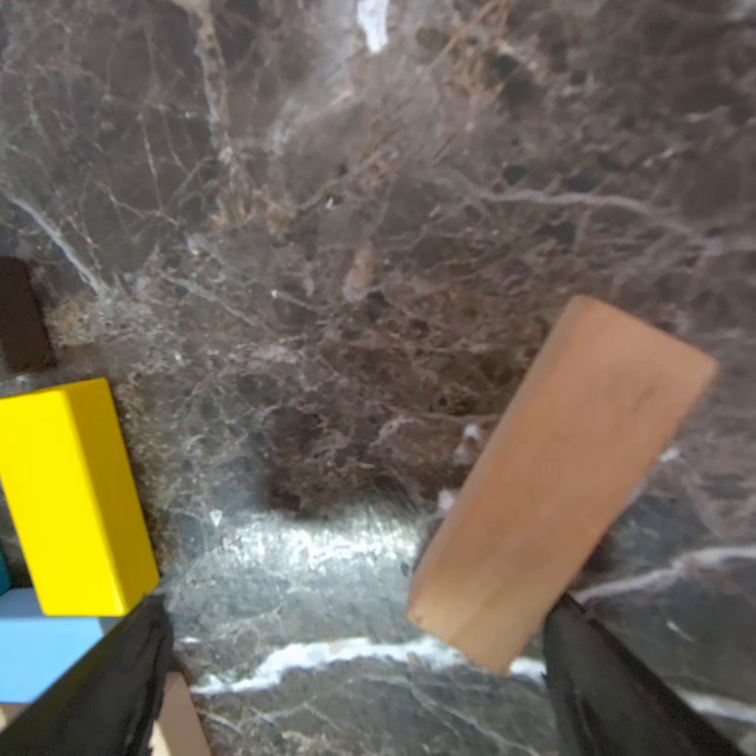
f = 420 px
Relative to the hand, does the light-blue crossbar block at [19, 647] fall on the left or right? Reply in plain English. Left.
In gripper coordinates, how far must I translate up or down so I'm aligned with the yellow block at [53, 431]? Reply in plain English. In the gripper's frame, the vertical correction needed to align with the yellow block at [53, 431] is 2.9 cm up.
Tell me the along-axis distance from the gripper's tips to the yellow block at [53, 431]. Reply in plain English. Close to 2.7 cm.
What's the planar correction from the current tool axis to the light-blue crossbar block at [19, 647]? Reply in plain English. It's 10.2 cm to the left and 3.7 cm down in the gripper's frame.
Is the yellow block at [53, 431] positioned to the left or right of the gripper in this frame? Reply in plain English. left
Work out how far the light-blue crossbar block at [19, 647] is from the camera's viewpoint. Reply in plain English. Estimated at 12.8 cm.
